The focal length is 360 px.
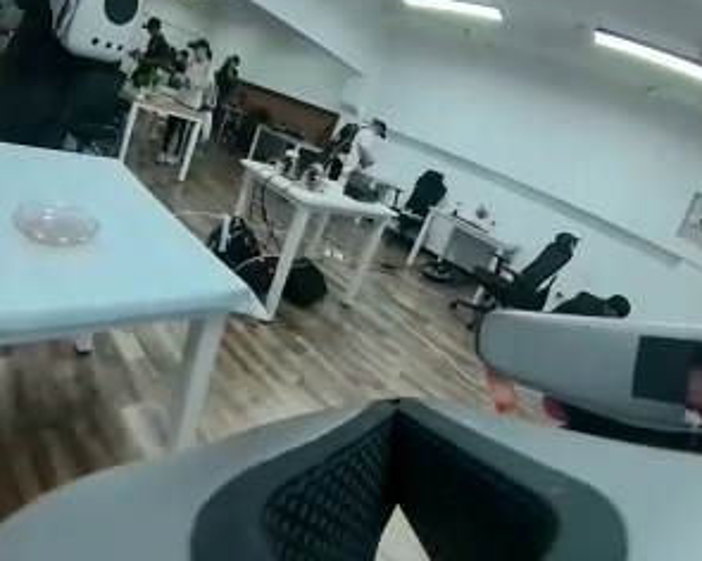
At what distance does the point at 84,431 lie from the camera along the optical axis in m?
1.012

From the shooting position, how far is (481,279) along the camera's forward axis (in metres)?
3.097

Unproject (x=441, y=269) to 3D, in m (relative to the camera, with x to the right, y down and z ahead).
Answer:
(1.067, -0.117, 4.154)

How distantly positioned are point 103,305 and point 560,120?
4569 millimetres

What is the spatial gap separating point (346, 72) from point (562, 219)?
375.5cm

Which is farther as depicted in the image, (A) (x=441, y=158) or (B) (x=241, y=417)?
(A) (x=441, y=158)

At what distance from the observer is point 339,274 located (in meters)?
2.994

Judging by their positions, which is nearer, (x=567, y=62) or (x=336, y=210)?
(x=336, y=210)

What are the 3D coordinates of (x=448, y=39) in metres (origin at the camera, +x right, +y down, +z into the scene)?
(1.322, -3.349, 4.184)

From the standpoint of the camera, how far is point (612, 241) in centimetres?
337.6

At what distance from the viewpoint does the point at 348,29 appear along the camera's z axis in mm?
4237

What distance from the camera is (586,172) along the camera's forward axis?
11.299ft

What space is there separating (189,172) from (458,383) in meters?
3.598

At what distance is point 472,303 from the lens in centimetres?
357.0

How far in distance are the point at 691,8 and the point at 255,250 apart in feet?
12.906

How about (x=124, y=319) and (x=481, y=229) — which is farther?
(x=481, y=229)

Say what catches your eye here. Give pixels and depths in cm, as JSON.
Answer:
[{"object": "plate", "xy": [53, 227], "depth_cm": 55.3}]

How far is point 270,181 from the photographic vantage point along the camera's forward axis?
1.757 m
